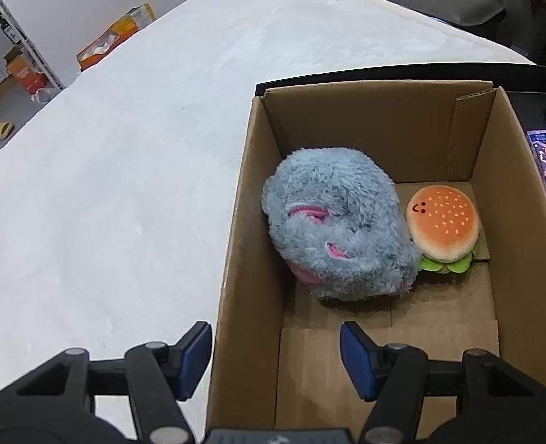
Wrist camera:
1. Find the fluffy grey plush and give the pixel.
(336, 228)
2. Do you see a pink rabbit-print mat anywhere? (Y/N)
N
